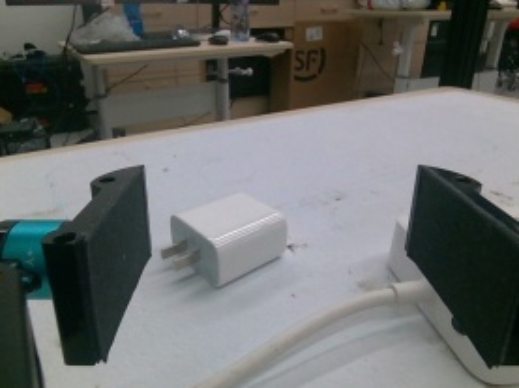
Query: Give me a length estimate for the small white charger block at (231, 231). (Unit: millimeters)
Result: I'd say 65 mm.
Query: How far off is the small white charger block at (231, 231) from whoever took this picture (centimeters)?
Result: The camera is 21.0 cm from the small white charger block at (231, 231).
